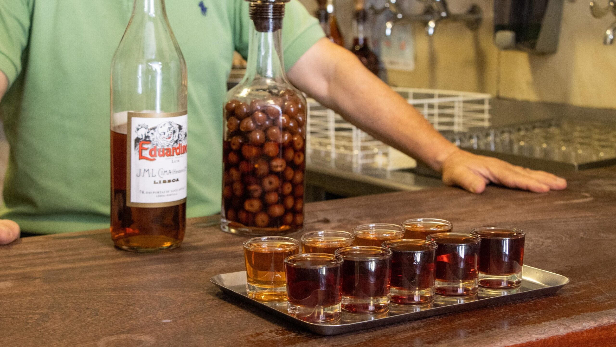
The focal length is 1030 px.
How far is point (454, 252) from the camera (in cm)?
86.3
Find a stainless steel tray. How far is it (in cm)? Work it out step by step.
Location: (404, 312)
Edges: (212, 282), (567, 282)
Span in pixels = 567 - 212 = 355 px
Real span ~ 29.8 cm
Distance from the camera = focal length * real span / span in pixels = 1030 * 29.8 / 355 = 86.5 cm
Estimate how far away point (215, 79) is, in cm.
123.5
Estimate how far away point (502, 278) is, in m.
0.88
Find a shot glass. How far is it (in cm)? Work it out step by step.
Location: (313, 286)
Edges: (310, 253), (317, 321)
Span in pixels = sqrt((317 - 310)**2 + (321 - 253)**2) = 68 px
Real span ~ 5.5 cm
Distance from the camera = focal length * real span / span in pixels = 1030 * 5.5 / 68 = 83.3 cm
